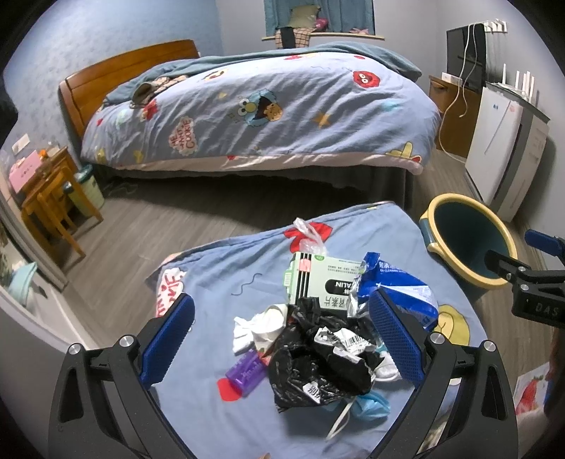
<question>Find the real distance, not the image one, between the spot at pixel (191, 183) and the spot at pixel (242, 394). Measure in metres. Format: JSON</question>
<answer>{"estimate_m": 1.014}</answer>
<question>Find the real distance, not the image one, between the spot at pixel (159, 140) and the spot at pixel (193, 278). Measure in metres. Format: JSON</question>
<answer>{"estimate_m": 0.723}</answer>
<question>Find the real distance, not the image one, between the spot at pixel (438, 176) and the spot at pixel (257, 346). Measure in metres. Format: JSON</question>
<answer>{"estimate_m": 1.176}</answer>
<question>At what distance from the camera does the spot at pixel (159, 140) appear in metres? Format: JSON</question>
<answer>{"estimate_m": 0.756}</answer>
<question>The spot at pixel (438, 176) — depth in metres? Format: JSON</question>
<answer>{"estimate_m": 0.915}</answer>
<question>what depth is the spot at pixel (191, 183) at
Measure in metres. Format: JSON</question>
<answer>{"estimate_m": 1.026}</answer>
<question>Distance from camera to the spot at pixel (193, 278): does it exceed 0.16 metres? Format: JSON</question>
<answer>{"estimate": true}</answer>
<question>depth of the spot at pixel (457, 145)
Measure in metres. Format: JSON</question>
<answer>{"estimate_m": 1.031}</answer>
